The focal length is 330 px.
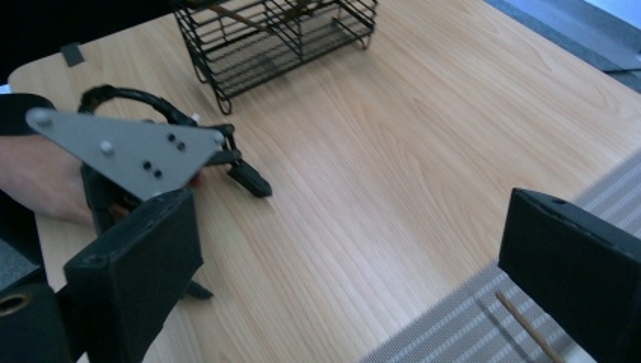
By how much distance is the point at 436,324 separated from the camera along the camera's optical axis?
24.5 cm

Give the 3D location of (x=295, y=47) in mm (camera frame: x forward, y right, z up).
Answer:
(416, -31, 169)

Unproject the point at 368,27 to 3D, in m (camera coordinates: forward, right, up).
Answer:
(0.394, 0.058, 0.184)

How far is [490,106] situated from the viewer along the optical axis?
359 mm

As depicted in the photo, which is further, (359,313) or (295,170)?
(295,170)

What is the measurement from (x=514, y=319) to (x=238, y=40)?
42.3 cm

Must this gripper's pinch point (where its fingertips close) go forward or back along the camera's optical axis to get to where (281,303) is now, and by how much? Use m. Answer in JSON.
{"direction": "forward", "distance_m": 0.145}

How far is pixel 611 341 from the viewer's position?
65mm

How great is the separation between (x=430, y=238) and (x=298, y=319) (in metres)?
0.128

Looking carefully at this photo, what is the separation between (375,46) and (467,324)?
33.2 cm

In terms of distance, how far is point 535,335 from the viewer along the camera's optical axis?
0.234 meters

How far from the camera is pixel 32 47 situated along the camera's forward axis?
1.009 metres

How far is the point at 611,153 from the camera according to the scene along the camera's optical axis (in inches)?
12.67

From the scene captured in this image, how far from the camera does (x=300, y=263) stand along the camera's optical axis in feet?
0.897

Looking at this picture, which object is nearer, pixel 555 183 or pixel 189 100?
pixel 555 183

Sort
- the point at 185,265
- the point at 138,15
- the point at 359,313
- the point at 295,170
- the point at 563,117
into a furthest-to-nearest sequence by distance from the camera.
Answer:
1. the point at 138,15
2. the point at 563,117
3. the point at 295,170
4. the point at 359,313
5. the point at 185,265

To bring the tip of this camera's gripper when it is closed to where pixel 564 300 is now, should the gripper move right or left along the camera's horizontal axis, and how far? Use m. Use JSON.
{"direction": "right", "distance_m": 0.047}

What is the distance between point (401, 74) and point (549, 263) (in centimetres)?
34.8

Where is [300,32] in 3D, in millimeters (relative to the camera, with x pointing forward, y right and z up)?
(367, -22, 166)

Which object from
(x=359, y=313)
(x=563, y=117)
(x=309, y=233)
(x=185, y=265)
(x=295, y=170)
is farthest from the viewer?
(x=563, y=117)

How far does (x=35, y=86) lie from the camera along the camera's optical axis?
15.53 inches

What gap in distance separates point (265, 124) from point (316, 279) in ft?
0.572

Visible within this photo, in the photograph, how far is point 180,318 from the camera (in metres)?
0.253

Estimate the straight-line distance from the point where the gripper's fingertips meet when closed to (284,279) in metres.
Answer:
0.175

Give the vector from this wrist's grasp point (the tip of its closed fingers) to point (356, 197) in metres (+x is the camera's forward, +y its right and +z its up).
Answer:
(0.192, 0.025, -0.009)

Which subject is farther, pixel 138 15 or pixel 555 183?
pixel 138 15

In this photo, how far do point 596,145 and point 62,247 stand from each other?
1.691 feet
